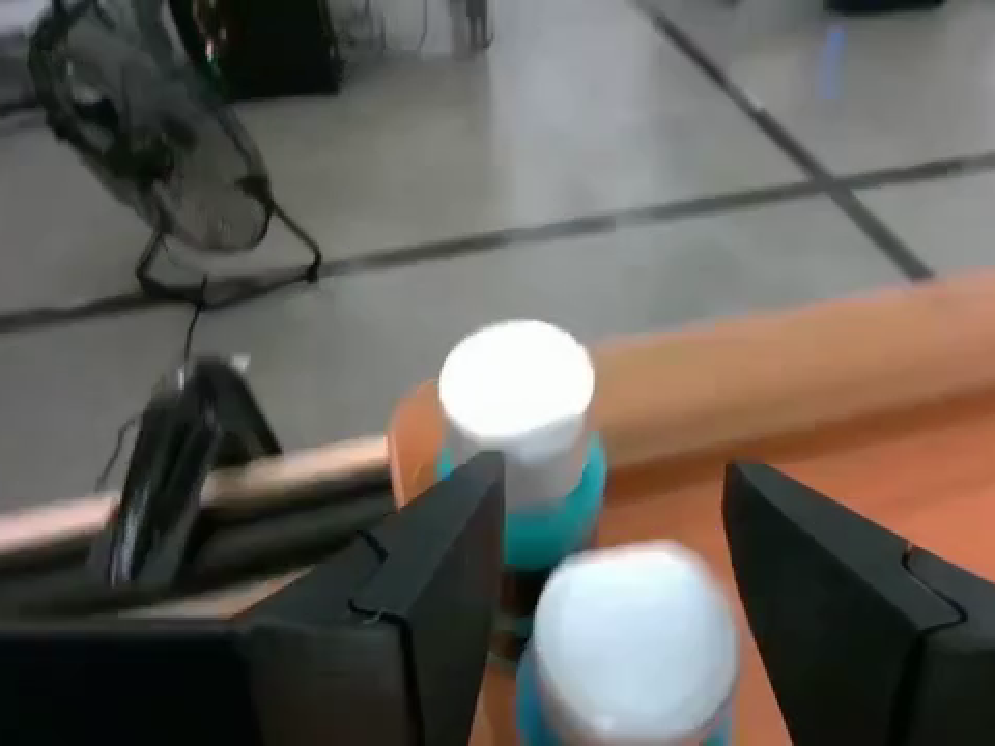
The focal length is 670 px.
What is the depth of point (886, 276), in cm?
165.0
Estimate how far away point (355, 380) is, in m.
1.42
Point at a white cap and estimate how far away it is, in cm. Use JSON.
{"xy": [635, 641], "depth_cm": 8.4}
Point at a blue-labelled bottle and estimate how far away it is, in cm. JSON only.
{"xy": [519, 371], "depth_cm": 11.5}
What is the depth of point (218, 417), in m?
0.21
